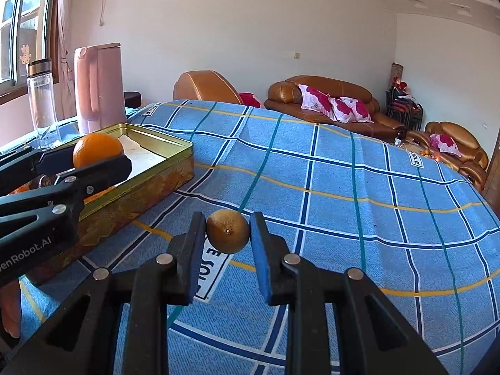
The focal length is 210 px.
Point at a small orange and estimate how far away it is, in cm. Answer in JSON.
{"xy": [95, 147], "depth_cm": 12.4}
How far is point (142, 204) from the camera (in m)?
0.236
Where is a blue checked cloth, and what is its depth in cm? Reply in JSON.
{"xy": [347, 199], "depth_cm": 27.2}
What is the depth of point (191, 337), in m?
0.116
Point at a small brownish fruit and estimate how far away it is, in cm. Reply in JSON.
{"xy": [227, 230], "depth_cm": 11.1}
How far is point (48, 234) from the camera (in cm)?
6.1
